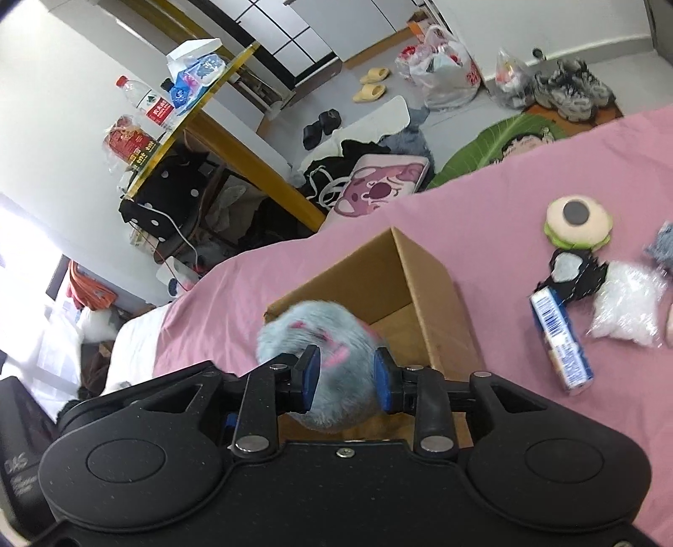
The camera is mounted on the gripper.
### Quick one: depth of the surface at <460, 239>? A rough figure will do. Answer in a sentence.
The photo places the surface at <460, 239> at a depth of 29 centimetres.

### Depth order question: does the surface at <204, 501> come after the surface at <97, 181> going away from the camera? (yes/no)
No

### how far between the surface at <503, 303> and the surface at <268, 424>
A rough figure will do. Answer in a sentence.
The actual distance between the surface at <503, 303> and the surface at <268, 424> is close to 23 centimetres.

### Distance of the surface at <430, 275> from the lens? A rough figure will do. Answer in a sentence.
From where the picture was taken, the surface at <430, 275> is about 21 centimetres away.

